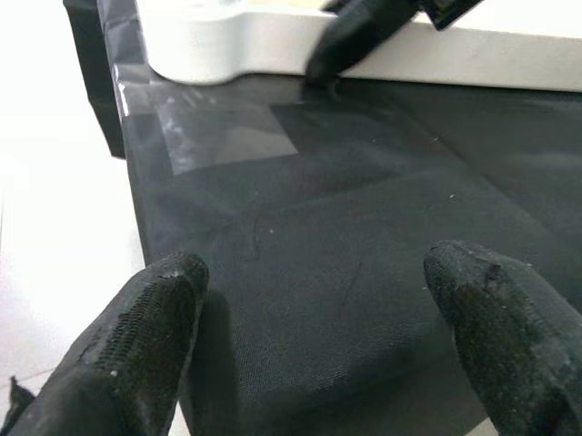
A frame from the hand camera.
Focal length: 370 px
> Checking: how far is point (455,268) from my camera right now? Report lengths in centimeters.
8.7 cm
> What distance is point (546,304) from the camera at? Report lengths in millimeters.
65 mm
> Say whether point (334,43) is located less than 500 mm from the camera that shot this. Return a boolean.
true
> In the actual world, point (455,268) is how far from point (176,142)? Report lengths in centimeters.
13.0 cm
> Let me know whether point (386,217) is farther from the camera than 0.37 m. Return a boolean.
false
